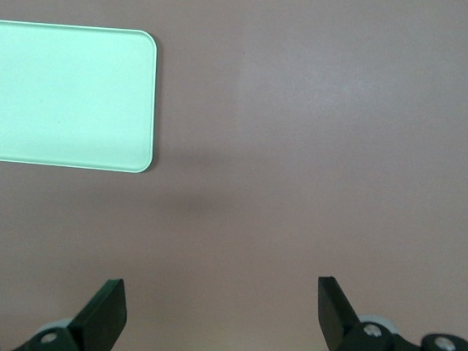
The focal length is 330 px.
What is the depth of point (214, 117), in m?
0.624
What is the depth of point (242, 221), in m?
0.655
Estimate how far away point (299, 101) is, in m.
0.611
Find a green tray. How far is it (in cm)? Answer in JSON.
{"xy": [64, 94], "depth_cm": 62.8}
